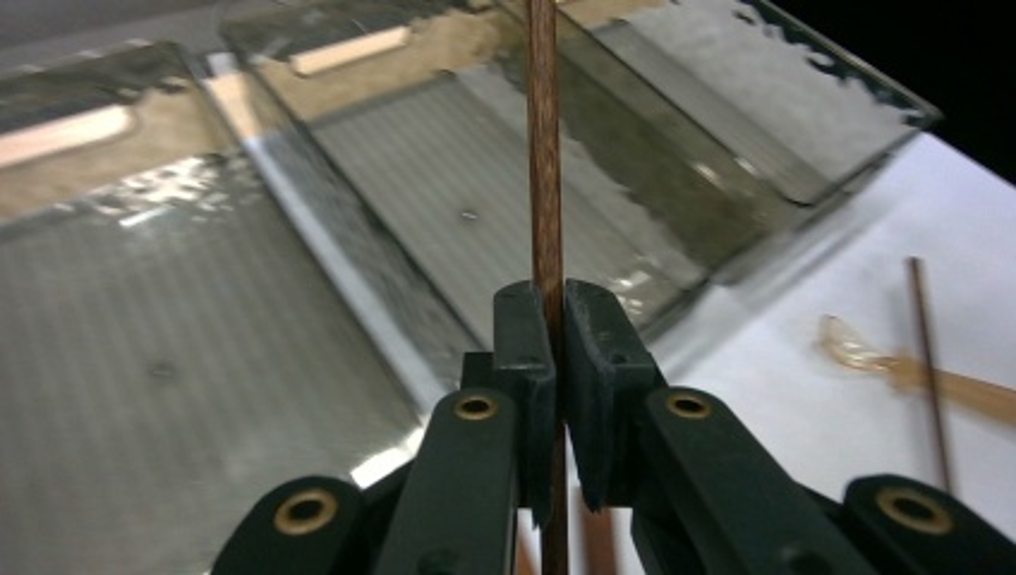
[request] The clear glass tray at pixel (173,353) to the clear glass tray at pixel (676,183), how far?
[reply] 267 millimeters
